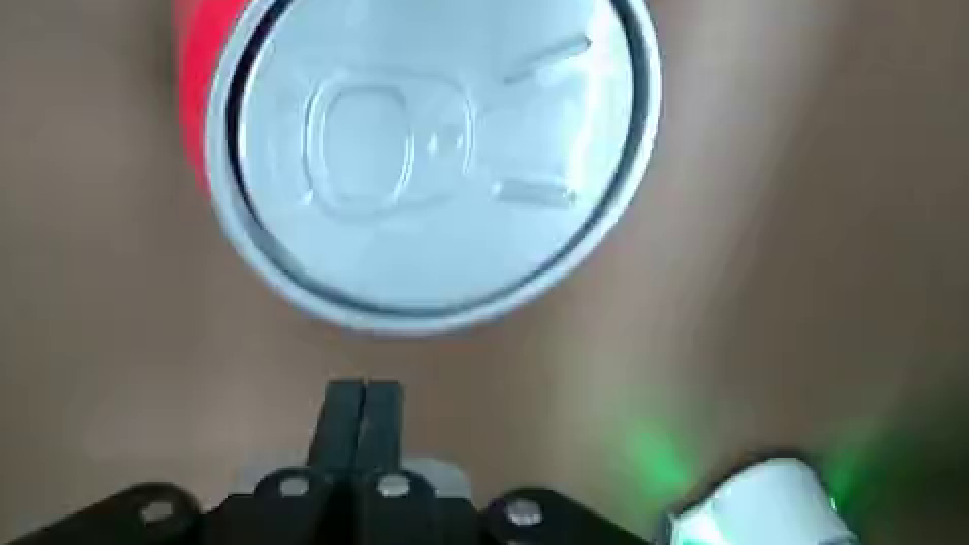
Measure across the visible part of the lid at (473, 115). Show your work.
Actual size ≈ 14.4 cm
Edge pixels: (236, 115), (630, 115)
Apparent size = 630 − 236 = 394 px
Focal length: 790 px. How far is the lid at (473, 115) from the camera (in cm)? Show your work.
Depth = focal length × actual size / apparent size = 790 × 14.4 / 394 = 28.9 cm
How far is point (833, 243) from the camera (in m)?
0.654
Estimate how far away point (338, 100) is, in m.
0.266
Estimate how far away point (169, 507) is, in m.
0.104
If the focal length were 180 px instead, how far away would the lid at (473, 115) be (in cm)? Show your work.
Depth = focal length × actual size / apparent size = 180 × 14.4 / 394 = 6.6 cm
